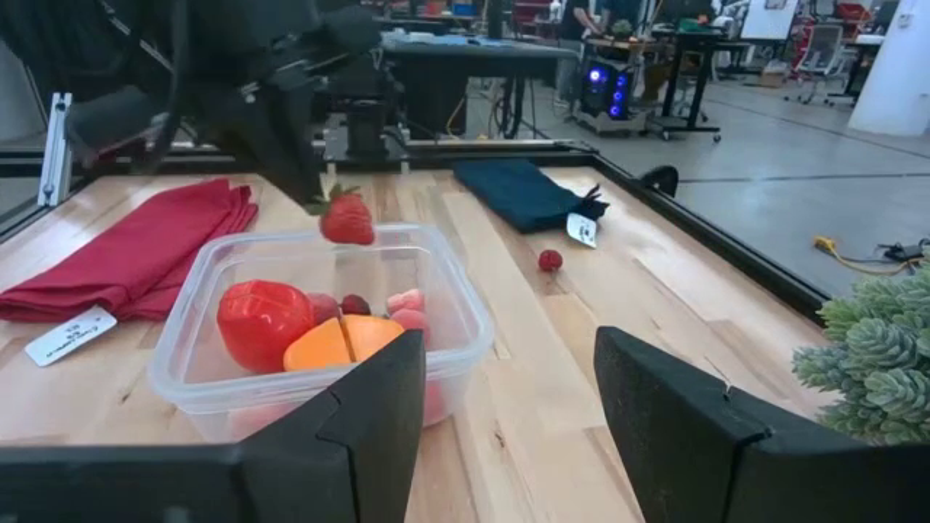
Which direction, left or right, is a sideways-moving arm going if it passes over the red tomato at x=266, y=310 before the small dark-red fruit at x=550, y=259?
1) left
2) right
2)
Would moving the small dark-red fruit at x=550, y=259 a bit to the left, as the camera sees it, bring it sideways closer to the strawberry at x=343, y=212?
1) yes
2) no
1)
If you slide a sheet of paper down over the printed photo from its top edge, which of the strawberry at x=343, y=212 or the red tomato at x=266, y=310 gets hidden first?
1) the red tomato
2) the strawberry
2)
